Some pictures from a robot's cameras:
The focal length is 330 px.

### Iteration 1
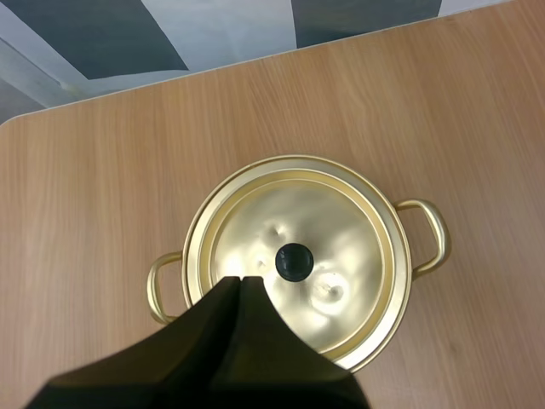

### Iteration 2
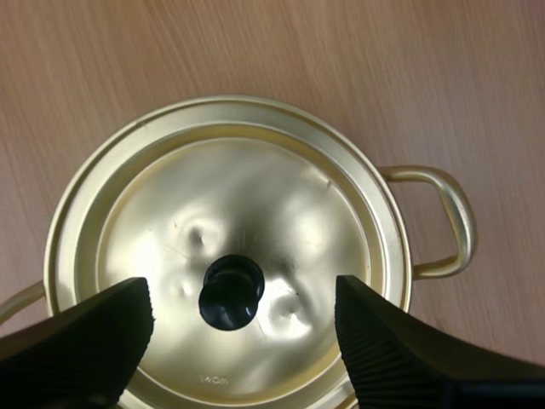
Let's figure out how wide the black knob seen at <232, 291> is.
About 0.9 inches.
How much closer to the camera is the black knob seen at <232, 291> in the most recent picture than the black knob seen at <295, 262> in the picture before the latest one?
3.7 inches.
